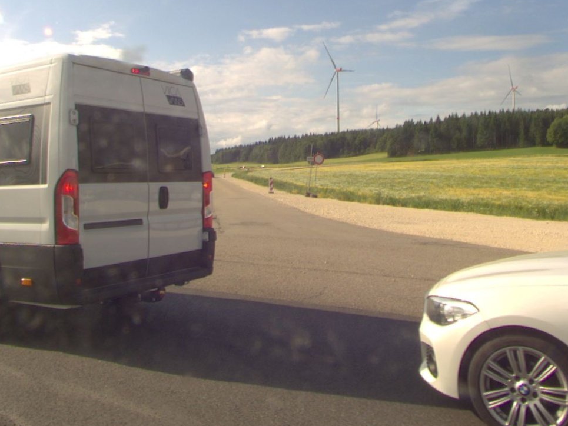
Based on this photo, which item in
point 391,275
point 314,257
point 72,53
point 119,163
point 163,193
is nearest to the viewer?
point 72,53

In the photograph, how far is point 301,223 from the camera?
18697 millimetres

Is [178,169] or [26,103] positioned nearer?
[26,103]

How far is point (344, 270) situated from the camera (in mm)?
9352

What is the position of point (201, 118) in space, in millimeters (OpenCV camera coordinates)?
(-878, -963, 6069)

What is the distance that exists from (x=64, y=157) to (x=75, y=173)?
0.22 m

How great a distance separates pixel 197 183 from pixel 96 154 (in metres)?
1.35

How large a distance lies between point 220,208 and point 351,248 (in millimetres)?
6453

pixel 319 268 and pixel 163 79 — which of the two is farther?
pixel 319 268

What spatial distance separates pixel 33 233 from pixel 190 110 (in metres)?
1.98

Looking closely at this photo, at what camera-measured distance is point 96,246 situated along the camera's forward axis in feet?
16.1

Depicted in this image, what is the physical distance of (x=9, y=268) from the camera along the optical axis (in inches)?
198

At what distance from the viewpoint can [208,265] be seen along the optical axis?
614 cm

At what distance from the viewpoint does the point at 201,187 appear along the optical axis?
6.08 meters

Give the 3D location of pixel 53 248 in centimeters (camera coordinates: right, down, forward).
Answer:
(-192, 28, 479)

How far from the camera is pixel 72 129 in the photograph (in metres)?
4.66

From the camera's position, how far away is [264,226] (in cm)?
1766

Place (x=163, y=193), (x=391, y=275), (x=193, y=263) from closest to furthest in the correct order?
(x=163, y=193), (x=193, y=263), (x=391, y=275)

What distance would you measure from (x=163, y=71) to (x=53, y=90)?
120cm

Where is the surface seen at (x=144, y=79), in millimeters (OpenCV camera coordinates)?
(-1330, -1220, 5417)

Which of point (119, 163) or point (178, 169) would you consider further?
point (119, 163)

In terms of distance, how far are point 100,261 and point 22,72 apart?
1786mm

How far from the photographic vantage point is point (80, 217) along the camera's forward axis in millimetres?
4789
